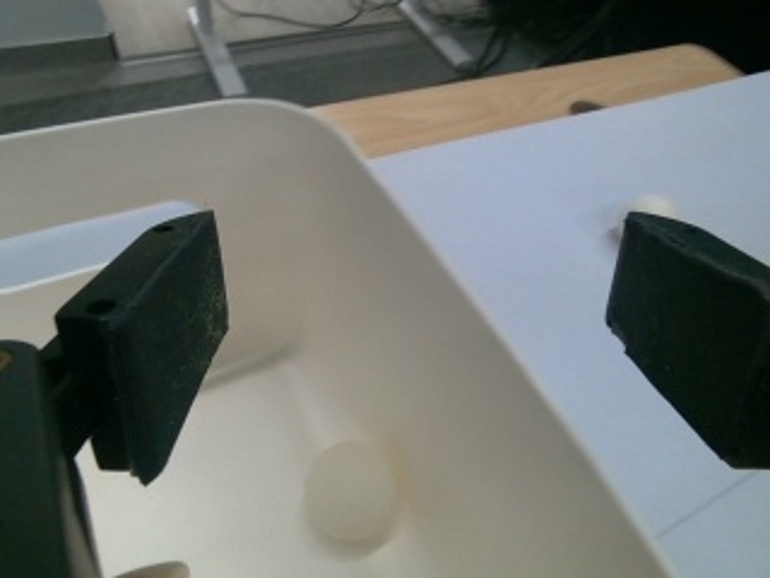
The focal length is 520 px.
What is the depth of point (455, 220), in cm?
37.2
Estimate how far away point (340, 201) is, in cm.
18.8
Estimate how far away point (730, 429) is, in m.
0.08
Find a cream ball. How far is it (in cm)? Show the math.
Location: (352, 492)
Edge pixels: (304, 493), (398, 493)
Apparent span = 398 − 304 = 94 px
Actual span ≈ 4.4 cm
Depth = focal length × actual span ÷ apparent span = 520 × 4.4 ÷ 94 = 24.3 cm
